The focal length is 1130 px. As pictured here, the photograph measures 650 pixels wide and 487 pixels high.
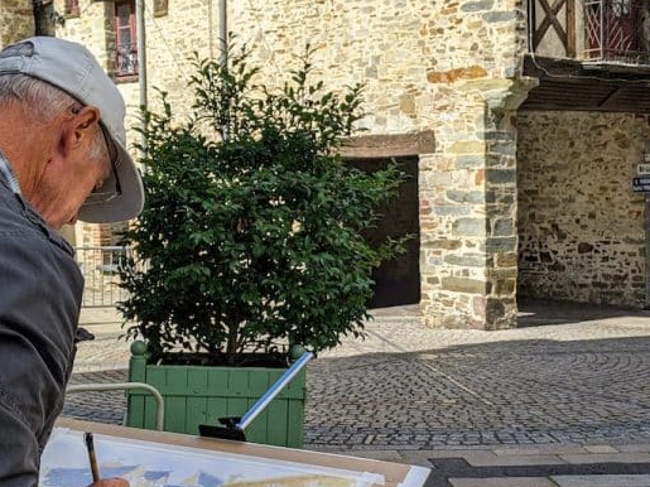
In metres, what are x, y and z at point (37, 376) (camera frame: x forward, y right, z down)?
(1.55, -0.39, 0.18)

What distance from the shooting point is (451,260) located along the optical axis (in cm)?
1486

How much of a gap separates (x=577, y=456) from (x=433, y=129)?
28.2 feet

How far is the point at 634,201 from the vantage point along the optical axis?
16959mm

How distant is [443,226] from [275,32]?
15.2 ft

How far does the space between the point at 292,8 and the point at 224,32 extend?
162cm

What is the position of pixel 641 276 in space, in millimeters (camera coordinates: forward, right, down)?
(16981, 4812, 506)

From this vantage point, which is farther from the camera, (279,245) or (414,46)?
(414,46)

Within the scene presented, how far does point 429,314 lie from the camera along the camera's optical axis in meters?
15.2

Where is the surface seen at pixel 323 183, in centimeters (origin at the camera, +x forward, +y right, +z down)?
(518, 0, -27)

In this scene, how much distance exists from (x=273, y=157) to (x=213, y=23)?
1384cm

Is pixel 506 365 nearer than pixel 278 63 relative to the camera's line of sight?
Yes

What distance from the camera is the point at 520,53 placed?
14.1m

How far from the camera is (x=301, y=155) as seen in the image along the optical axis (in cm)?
539

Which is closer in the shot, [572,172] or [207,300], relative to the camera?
[207,300]

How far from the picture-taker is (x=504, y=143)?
14.5 meters

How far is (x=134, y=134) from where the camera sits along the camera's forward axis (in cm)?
1617

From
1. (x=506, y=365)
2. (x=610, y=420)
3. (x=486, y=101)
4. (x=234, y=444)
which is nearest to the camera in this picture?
(x=234, y=444)

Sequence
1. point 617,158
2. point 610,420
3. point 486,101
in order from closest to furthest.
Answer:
1. point 610,420
2. point 486,101
3. point 617,158

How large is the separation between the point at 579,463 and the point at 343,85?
33.7ft

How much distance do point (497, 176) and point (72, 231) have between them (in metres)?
9.95

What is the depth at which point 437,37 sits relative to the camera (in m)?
15.1

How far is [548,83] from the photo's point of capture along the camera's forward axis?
14559 millimetres
